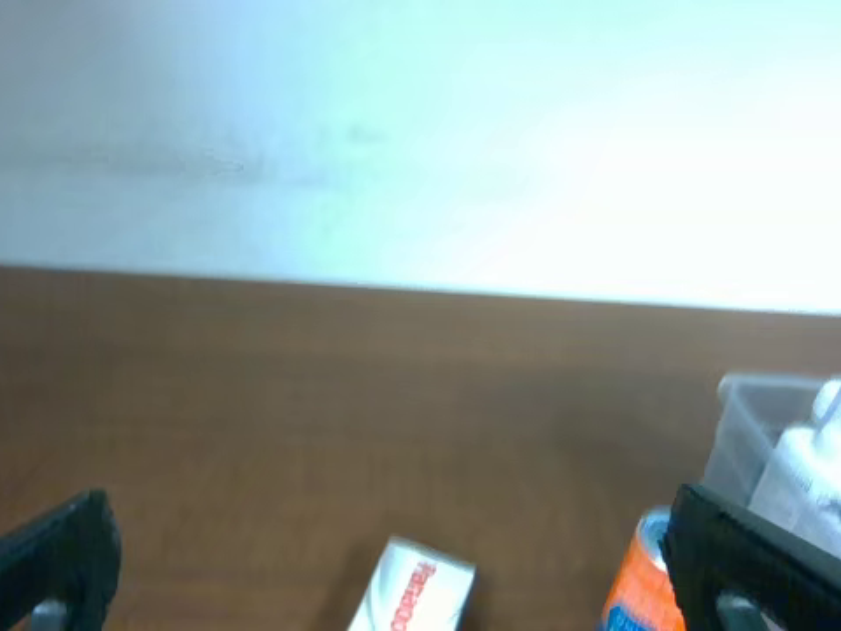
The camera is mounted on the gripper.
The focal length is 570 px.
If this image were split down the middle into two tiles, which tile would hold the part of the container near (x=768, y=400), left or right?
right
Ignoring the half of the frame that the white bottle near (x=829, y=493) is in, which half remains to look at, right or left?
left
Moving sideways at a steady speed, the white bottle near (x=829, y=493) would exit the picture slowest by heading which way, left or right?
left
